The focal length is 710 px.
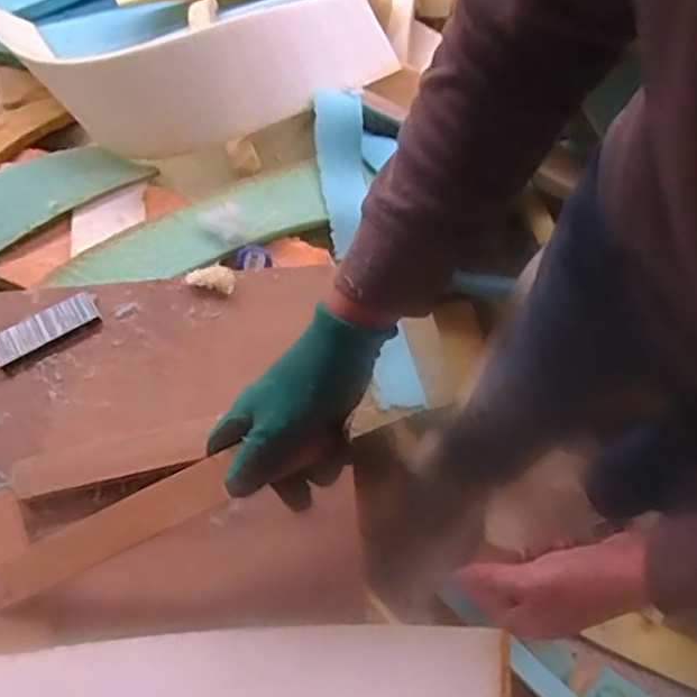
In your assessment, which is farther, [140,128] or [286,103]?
[286,103]

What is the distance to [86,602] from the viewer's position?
1.885ft

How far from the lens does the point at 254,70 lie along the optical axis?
120.6cm

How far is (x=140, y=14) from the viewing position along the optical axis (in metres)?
1.52

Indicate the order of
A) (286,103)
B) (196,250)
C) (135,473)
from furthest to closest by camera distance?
1. (286,103)
2. (196,250)
3. (135,473)

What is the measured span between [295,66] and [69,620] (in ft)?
3.24

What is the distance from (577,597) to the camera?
1.597ft

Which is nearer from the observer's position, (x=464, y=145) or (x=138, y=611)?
(x=464, y=145)

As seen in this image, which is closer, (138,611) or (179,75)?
(138,611)

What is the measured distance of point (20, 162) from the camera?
121.1cm

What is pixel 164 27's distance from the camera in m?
1.55

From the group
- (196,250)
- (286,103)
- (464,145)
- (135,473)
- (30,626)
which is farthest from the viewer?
(286,103)

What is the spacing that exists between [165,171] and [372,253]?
2.628 feet

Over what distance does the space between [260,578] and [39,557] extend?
7.19 inches

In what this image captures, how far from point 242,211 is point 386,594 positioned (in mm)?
728

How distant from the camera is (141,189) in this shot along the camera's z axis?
1.16 metres

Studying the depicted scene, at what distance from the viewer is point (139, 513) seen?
0.60 m

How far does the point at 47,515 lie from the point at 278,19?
3.020ft

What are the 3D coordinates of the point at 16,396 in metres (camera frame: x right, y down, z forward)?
(-0.312, 0.047, 0.676)

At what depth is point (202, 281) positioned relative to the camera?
697 millimetres

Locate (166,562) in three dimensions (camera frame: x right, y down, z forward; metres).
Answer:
(-0.152, 0.181, 0.590)

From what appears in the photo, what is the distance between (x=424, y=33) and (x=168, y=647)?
4.474ft

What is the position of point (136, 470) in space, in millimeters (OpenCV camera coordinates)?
(-186, 108, 623)
